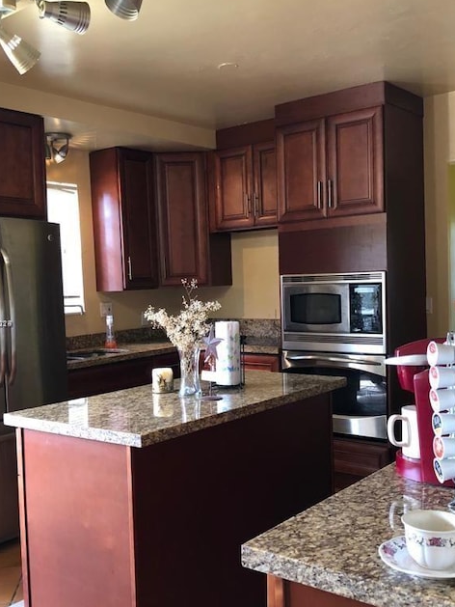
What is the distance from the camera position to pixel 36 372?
3.42m

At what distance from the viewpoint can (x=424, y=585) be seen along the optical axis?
1072mm

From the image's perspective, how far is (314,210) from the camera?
4069mm

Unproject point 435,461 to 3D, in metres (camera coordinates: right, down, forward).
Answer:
(0.46, 0.35, 1.46)

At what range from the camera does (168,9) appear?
259cm

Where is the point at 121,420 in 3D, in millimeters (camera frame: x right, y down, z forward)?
(-352, 389, 2148)

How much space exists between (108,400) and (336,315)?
1.89 meters

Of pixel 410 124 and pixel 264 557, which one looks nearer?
pixel 264 557

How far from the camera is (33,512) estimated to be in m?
2.32

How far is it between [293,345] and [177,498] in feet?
7.07

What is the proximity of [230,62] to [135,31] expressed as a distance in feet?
2.08

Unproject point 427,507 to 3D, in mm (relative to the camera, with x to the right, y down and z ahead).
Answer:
(441, 450, 1448)

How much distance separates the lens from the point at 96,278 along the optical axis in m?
4.70

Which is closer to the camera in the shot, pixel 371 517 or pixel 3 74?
pixel 371 517

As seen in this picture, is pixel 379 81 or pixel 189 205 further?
pixel 189 205

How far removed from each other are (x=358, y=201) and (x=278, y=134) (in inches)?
28.5

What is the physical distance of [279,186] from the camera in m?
4.22

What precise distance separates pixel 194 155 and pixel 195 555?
319 cm

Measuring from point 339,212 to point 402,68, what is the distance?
85 cm

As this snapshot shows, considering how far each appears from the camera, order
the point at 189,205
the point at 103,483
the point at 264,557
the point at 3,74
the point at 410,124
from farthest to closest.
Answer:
1. the point at 189,205
2. the point at 410,124
3. the point at 3,74
4. the point at 103,483
5. the point at 264,557

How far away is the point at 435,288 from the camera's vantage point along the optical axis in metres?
4.24

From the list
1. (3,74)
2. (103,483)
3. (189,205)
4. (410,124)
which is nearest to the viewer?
(103,483)

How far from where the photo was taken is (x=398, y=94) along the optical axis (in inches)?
153
